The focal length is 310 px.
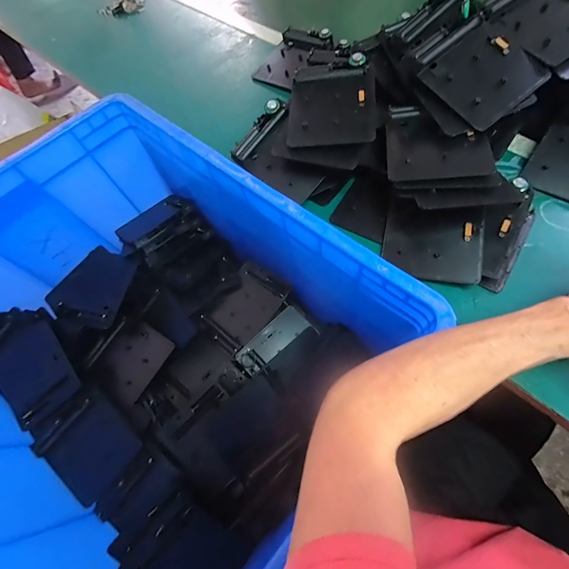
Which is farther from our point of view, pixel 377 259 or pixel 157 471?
pixel 157 471

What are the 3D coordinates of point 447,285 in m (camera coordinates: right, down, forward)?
(0.190, 0.002, 0.344)

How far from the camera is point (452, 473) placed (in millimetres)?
375

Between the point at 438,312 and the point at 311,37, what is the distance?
54.4 cm

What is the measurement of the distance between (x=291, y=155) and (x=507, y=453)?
0.505 meters

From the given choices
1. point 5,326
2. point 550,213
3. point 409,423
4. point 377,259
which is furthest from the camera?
point 5,326

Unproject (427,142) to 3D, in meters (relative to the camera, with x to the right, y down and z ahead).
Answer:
(0.173, -0.170, 0.357)

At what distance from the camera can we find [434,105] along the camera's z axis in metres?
0.351

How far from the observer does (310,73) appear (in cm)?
41.5

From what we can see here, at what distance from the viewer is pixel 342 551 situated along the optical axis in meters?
0.142

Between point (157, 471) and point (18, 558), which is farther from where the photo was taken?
point (157, 471)

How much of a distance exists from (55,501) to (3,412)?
0.166m

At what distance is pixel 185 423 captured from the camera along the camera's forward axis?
48.0cm

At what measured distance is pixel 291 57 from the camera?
1.851 feet

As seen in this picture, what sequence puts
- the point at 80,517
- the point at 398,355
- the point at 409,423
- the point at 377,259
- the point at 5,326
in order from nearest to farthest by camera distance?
the point at 409,423 → the point at 398,355 → the point at 377,259 → the point at 80,517 → the point at 5,326

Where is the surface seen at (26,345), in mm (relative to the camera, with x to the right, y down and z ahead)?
(-431, 103, 556)

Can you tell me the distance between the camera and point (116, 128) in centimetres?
51.8

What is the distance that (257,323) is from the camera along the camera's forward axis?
22.25 inches

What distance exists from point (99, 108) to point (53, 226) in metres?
0.205

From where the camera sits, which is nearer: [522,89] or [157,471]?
[522,89]

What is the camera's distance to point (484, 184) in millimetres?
316

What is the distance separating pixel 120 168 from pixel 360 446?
1.939 feet

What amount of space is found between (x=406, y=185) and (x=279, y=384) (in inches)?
13.21
